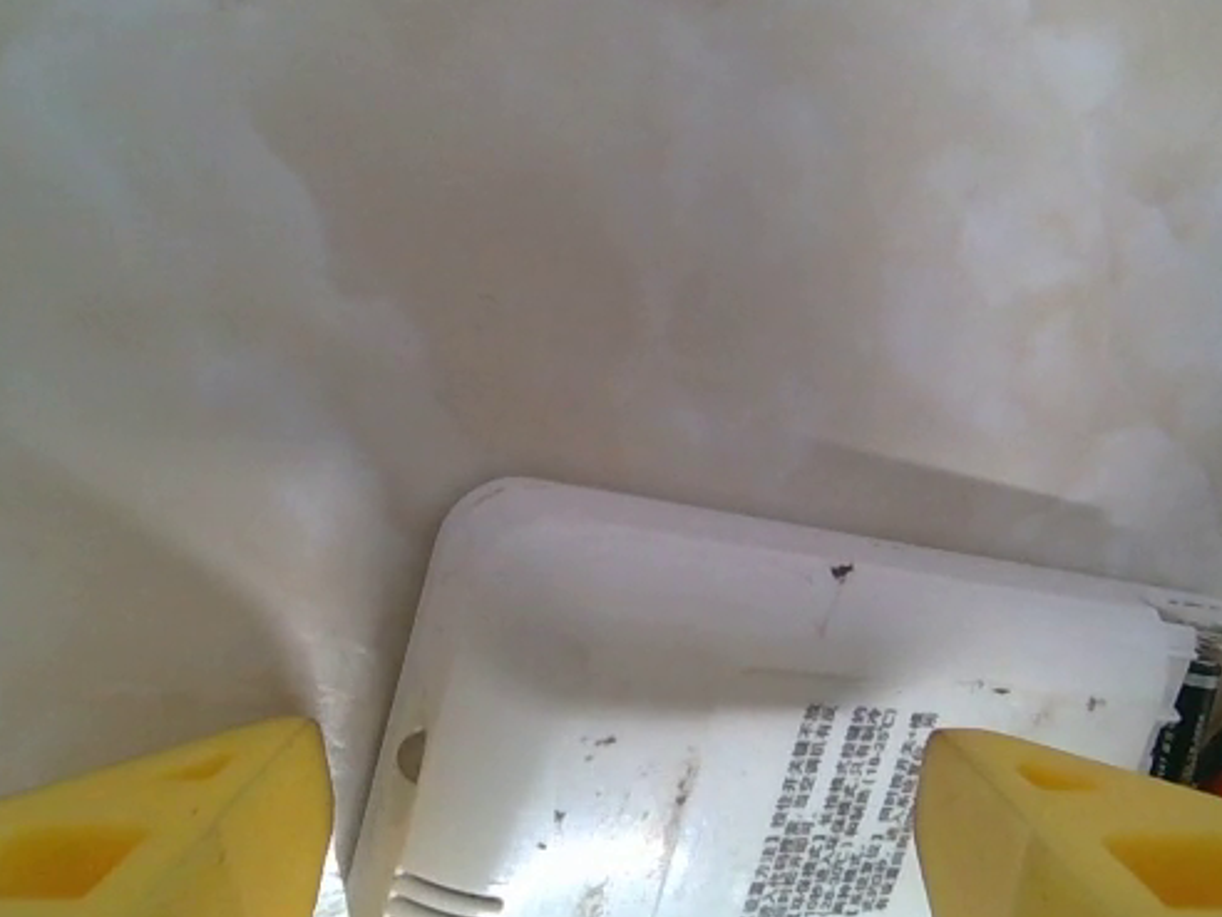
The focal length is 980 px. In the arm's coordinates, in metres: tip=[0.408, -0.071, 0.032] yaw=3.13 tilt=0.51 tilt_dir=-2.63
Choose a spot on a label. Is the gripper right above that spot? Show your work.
Label: pixel (835, 848)
Spot straight below the gripper: (625, 772)
Gap right in the image ≈ 0.024 m
Gap up in the image ≈ -0.015 m
Image right, in the arm's axes = (cos(yaw), sin(yaw)) = (cos(3.13), sin(3.13)) = (-1.000, 0.012)
Image up, in the arm's axes = (-sin(yaw), cos(yaw)) = (-0.012, -1.000)
Move = gap right * image right + gap up * image up = 0.024 * (-1.000, 0.012) + (-0.015) * (-0.012, -1.000) = (-0.024, 0.015) m
New position = tip + move = (0.408, -0.071) + (-0.024, 0.015) = (0.384, -0.056) m
Distance to move = sqrt((-0.024)^2 + 0.015^2) = 0.028 m
Lined up (within 0.02 m)? 0.028 >= 0.02, so no
